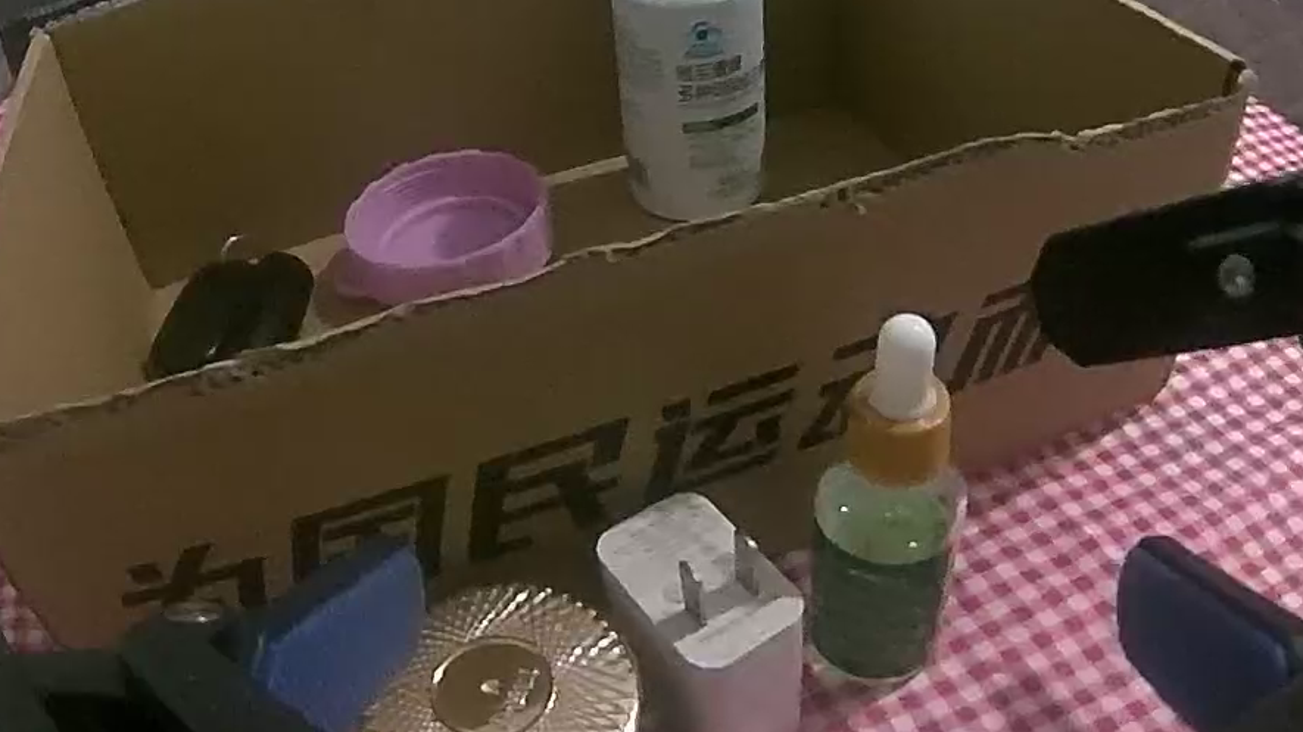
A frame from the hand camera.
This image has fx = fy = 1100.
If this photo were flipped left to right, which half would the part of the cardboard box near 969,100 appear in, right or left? left
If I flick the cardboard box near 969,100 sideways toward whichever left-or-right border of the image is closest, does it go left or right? right
